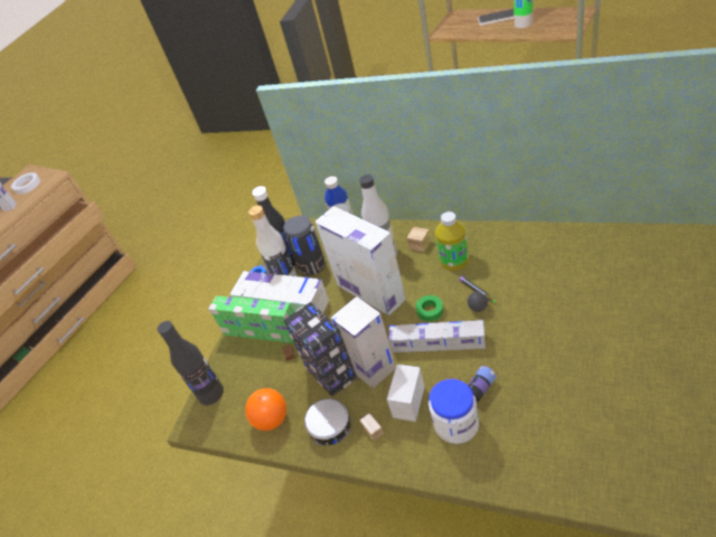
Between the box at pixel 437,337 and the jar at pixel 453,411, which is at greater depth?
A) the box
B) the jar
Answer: A
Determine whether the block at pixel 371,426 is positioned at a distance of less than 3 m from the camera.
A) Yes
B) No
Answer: A
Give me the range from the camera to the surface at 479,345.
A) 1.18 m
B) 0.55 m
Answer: A
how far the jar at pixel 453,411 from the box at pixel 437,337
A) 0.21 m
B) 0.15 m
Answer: A
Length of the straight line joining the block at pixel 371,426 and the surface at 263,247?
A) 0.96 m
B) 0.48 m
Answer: B
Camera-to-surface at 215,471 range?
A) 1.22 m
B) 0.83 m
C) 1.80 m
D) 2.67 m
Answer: C
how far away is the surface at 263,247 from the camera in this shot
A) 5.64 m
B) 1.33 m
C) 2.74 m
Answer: B
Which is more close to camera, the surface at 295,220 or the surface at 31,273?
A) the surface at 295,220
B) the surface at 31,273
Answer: A
